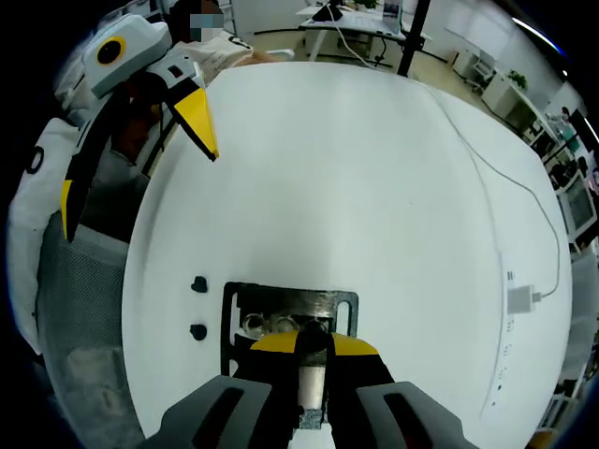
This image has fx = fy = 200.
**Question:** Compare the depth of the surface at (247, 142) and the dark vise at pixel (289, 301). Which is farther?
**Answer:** surface at (247, 142)

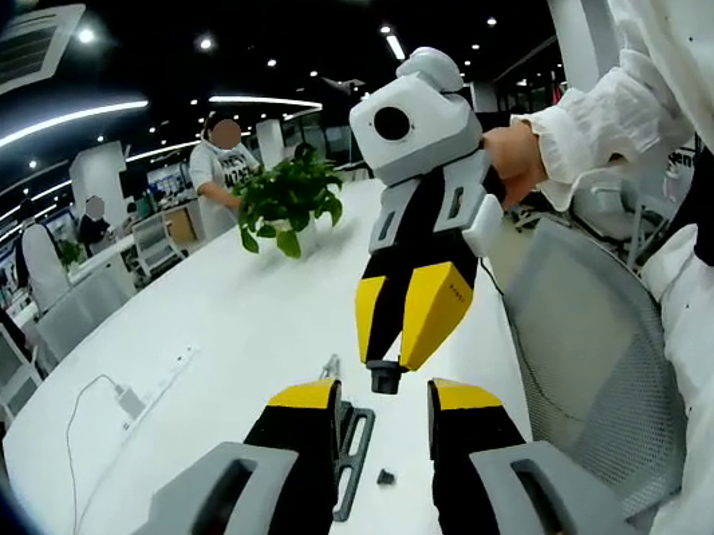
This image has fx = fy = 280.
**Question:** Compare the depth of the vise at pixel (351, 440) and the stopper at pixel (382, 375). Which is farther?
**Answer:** vise

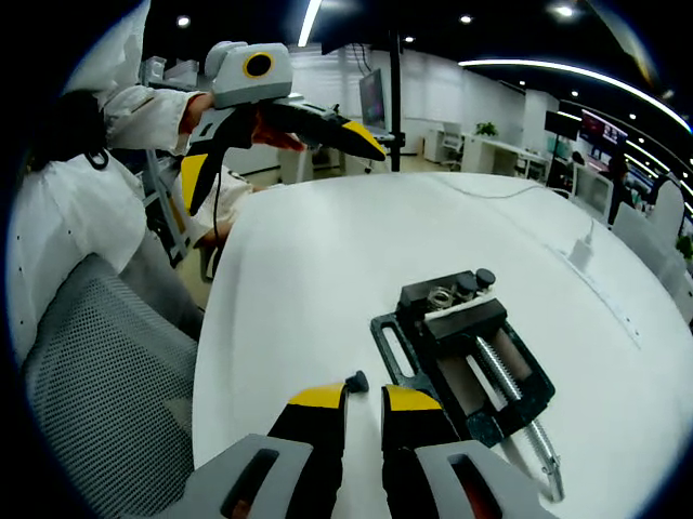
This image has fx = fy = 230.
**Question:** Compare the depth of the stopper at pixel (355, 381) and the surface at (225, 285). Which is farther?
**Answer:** surface at (225, 285)

